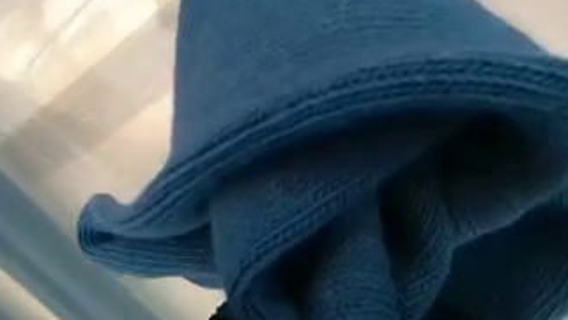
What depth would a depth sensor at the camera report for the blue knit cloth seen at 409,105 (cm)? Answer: 7.5
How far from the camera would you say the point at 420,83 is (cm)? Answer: 7.2
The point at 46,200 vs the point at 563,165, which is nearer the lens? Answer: point at 563,165
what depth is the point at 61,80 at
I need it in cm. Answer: 21.6
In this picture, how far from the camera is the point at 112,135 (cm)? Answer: 22.8
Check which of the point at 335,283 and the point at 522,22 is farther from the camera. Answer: point at 522,22
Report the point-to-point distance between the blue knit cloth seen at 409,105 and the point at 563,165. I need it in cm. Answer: 2.9
